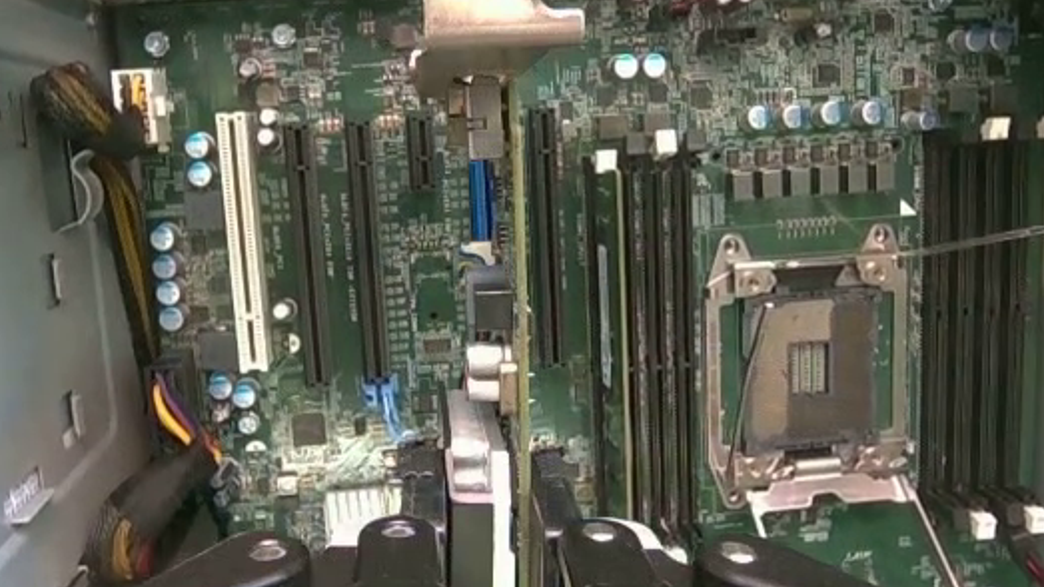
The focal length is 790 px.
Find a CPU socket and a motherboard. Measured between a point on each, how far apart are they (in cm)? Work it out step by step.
CPU socket: pixel (803, 334), depth ≈ 28.3 cm
Motherboard: pixel (745, 156), depth ≈ 27.5 cm
Gap in the image plane ≈ 6.8 cm
Depth gap = 28.3 − 27.5 = 0.8 cm
Distance = √(gap in the image plane² + depth gap²) = √(6.8² + 0.8²) = 6.8 cm
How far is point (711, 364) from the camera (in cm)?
28.2
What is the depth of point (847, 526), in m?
0.296
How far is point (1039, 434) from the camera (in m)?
0.293
